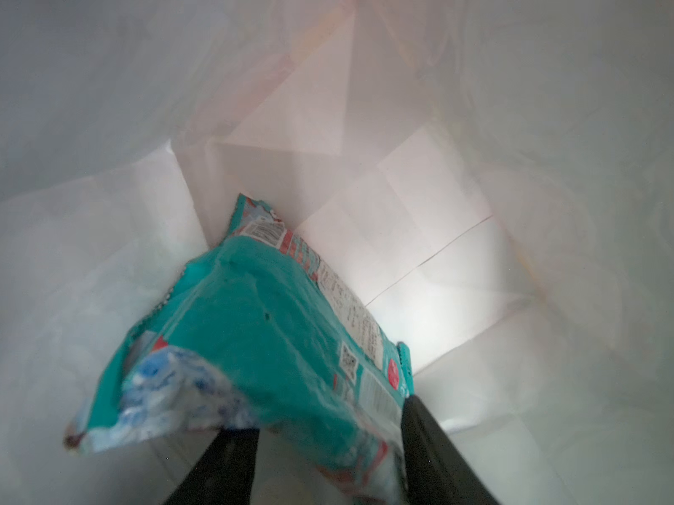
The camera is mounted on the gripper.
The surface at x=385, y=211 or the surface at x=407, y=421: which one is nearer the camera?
surface at x=407, y=421
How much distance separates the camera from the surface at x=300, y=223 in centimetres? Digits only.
19.0
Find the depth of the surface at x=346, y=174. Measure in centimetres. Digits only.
18.8
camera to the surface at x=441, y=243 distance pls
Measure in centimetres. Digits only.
19.4
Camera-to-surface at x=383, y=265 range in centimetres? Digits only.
20.2
